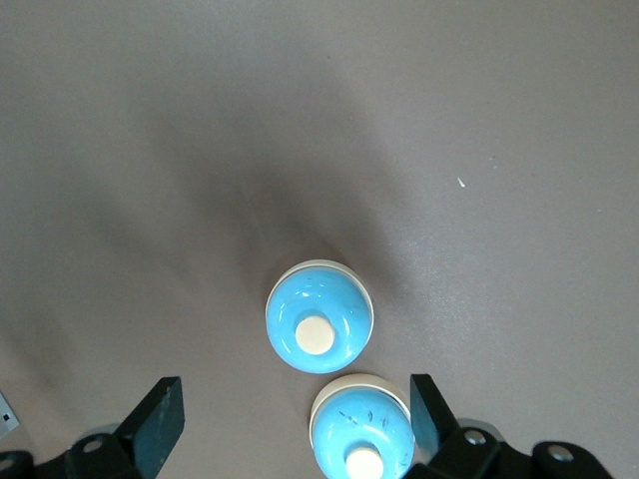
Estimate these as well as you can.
Q1. What depth would a depth sensor at the camera report for the surface at (527,252), in centimeters?
A1. 22.4 cm.

Q2. Measure how far the surface at (527,252) and the surface at (614,273) are from each other. [centimeters]
A2. 5.1 cm.

Q3. How far does the surface at (270,79) lie from the point of view of this shot, in centimeters?
A3. 22.2 cm.

Q4. What's the depth of the surface at (589,17) in this frame, in centimeters?
A4. 20.7 cm.

Q5. At what distance from the camera does the surface at (594,377) appear, in centimeters?
A5. 22.9 cm.

Q6. is the camera less than 17 cm away from the surface at (614,273)
A6. No.

Q7. At what distance from the camera does the surface at (552,151) appear, in centimeters?
A7. 21.6 cm.

Q8. How far is the surface at (594,377) located from the surface at (552,151), in centimeters?
A8. 13.7 cm.

